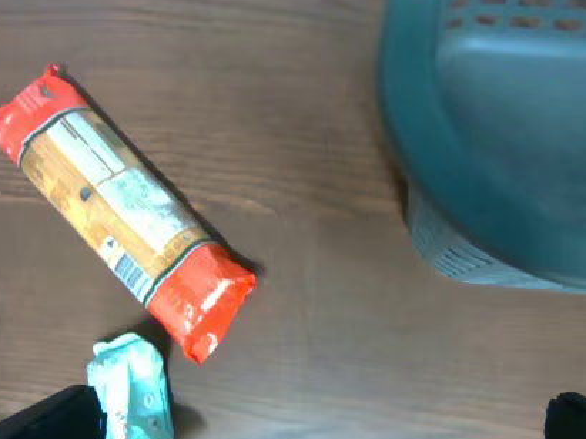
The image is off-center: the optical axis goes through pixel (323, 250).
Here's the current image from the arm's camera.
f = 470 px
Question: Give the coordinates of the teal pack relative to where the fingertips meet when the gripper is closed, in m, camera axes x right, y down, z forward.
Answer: (-0.151, 0.060, 0.261)

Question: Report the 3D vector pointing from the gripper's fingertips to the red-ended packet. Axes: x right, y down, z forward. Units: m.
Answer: (-0.121, -0.021, 0.281)

